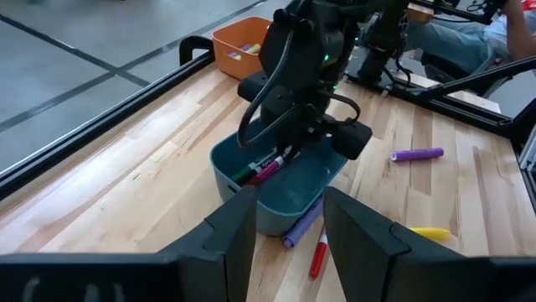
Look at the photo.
In the wrist view, how should the gripper be shifted to sit in line with the red marker near (315, 273)?
Options: 0.046 m left and 0.200 m up | 0.046 m left and 0.200 m down | 0.046 m right and 0.200 m up | 0.046 m right and 0.200 m down
0.046 m right and 0.200 m down
Fingertips to the yellow marker near (438, 231), what's the distance?
Options: 0.646 m | 0.400 m | 0.248 m | 0.153 m
0.400 m
Compute the distance between the fingertips and the teal bin near (291, 190).
Options: 0.322 m | 0.187 m
0.322 m
